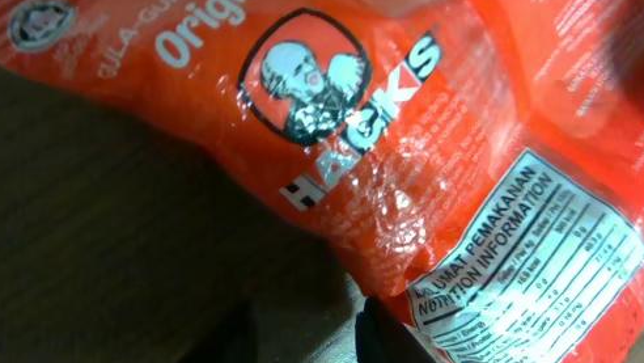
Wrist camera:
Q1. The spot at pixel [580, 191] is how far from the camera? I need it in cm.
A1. about 8.4cm

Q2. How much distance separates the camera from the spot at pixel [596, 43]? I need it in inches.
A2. about 3.5in

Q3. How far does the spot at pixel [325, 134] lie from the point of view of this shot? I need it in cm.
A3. about 6.5cm

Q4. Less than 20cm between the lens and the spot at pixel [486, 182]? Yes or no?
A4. yes

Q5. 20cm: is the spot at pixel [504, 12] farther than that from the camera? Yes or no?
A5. no

